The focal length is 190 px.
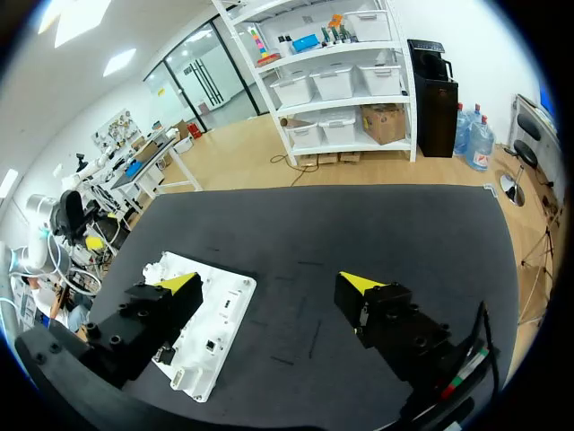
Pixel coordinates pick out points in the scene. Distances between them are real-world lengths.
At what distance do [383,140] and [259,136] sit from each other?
1.704 meters

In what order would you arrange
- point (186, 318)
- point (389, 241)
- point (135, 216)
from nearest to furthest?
point (186, 318) → point (389, 241) → point (135, 216)

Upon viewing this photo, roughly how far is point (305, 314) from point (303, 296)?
0.093ft

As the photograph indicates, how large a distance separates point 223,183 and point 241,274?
1789mm

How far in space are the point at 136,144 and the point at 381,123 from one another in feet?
12.354

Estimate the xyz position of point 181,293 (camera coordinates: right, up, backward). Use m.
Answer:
(-0.049, -0.042, -0.082)

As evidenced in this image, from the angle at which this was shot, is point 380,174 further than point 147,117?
No

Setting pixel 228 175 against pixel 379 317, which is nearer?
pixel 379 317

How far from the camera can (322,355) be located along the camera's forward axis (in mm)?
189

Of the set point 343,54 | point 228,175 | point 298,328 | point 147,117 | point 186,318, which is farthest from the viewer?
point 147,117

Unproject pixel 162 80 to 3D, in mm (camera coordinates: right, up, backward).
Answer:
(-2300, 2624, -2621)

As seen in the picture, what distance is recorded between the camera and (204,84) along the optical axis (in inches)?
107.56

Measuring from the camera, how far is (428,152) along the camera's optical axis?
112.2 cm

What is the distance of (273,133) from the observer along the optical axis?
238.3 centimetres

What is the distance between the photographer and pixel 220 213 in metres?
0.471

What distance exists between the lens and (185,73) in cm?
252.8

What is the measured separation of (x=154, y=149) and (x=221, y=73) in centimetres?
202.8

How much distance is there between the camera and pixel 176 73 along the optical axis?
251.4 centimetres

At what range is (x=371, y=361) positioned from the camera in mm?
157

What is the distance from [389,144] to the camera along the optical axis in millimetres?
1214

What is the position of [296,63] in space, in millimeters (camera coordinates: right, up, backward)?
(178, 1360, -1359)

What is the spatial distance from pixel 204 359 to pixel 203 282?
0.155 meters

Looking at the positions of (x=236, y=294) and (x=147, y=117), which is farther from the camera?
(x=147, y=117)
